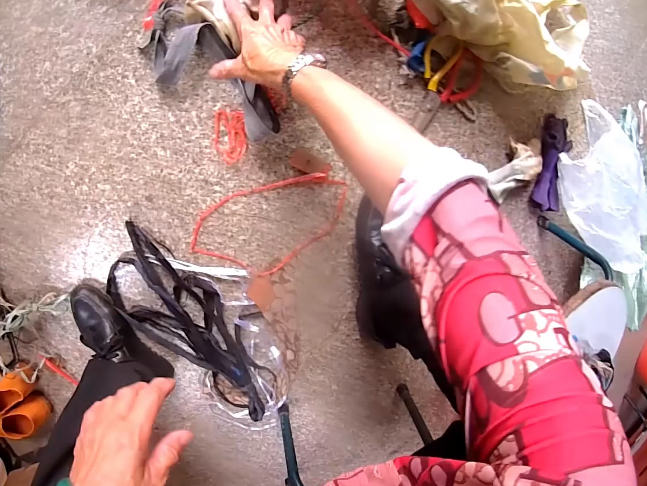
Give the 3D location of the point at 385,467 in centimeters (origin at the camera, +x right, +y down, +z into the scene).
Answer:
(5.1, 14.9, 21.0)

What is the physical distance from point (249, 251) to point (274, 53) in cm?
30.3

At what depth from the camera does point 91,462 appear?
0.581 ft

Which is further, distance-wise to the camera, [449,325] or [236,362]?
[236,362]

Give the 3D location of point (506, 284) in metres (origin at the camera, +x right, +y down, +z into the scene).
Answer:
(0.101, 0.021, 0.177)

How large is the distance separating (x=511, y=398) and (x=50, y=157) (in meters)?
0.60

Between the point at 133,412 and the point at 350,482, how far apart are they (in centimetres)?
16.4

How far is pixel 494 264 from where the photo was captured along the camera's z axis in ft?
0.61

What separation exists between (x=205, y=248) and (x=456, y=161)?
403 millimetres

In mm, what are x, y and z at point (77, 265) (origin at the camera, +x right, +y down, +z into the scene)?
(-389, 35, 477)

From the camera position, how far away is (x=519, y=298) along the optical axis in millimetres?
171

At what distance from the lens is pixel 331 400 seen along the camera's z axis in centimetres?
68.6

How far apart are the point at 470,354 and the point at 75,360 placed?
0.68 m

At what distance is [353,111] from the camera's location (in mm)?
268

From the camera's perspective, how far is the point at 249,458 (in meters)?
0.71

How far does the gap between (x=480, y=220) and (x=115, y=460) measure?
0.925 feet

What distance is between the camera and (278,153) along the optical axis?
1.622 ft

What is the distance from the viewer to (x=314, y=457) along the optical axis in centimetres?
74.4

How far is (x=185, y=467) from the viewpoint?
2.246 ft
